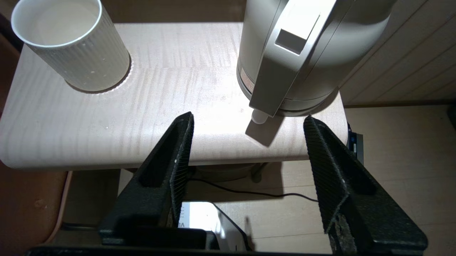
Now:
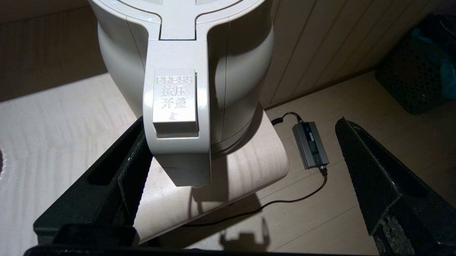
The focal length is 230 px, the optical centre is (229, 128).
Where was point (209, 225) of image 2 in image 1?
[233, 191]
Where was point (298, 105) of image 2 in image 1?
[352, 113]
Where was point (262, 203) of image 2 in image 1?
[285, 191]
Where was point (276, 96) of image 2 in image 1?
hidden
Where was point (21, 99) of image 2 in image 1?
[148, 24]
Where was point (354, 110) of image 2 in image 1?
[409, 137]
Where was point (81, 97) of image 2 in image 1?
[193, 36]
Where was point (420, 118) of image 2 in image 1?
out of view
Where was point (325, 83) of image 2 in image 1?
[388, 101]
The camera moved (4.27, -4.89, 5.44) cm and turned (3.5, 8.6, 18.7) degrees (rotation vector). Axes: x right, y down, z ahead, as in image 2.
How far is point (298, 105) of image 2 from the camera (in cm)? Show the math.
Same point in image 1: (352, 113)
Lens distortion: small
Corrected for the turn = (352, 113) rotated by (-3.5, -8.6, -18.7) degrees = (302, 97)
Shift in y = 97 - 105 = -8 px, too small to triangulate
Depth by eye ≈ 121.7 cm
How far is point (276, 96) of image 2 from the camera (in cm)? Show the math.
Same point in image 1: hidden, so can't triangulate
Depth by eye ≈ 111.8 cm
